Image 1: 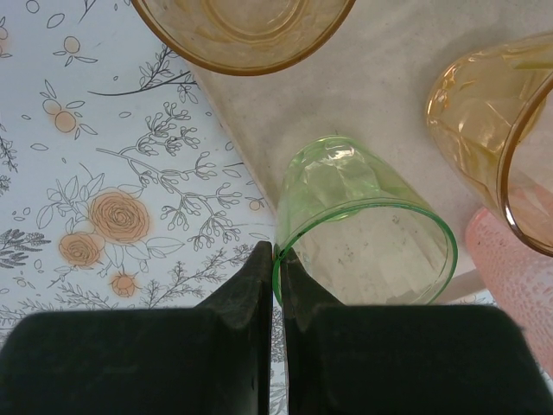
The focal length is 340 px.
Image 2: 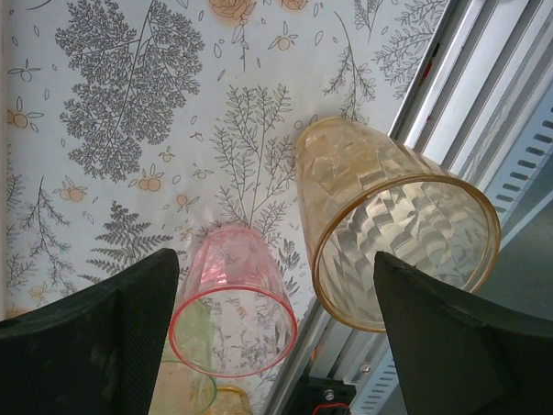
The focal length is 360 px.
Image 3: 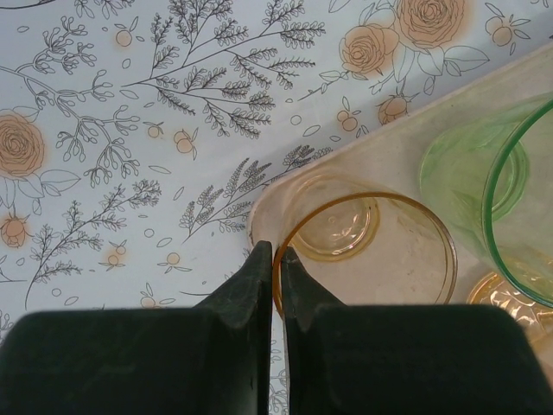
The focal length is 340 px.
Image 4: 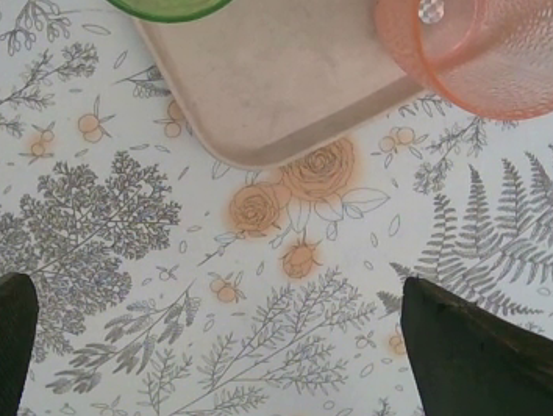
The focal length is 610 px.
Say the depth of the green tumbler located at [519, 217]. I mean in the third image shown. The depth is 20.8 cm.
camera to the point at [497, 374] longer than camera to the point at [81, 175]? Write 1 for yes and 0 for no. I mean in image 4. 0
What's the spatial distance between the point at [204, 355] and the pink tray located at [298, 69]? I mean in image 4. I'd say 17.2 cm.
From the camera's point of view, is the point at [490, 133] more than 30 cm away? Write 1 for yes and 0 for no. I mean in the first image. 0
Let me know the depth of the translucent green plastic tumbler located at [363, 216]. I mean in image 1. It's 18.3 cm away.
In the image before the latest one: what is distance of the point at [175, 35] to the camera Somewhere near 19.4 cm.
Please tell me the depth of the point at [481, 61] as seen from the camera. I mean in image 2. Roughly 25.7 cm.
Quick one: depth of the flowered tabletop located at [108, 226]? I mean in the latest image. 32.9 cm.
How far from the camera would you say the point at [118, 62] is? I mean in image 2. The point at [118, 62] sits about 23.2 cm away.
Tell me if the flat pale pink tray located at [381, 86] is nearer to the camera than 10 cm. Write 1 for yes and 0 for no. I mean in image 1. 0
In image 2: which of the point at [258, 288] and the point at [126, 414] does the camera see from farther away The point at [258, 288] is more distant.
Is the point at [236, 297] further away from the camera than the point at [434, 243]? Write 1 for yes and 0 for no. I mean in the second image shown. 1
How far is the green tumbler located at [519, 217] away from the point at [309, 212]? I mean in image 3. It's about 13.2 cm.
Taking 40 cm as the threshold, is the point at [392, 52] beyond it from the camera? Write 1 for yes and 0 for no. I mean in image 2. 0
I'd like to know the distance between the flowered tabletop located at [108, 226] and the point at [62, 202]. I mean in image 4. I get 2.7 cm.
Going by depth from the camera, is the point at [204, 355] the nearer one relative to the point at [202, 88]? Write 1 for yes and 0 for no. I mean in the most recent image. 0
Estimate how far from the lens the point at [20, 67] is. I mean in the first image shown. I'd estimate 18.1 cm.
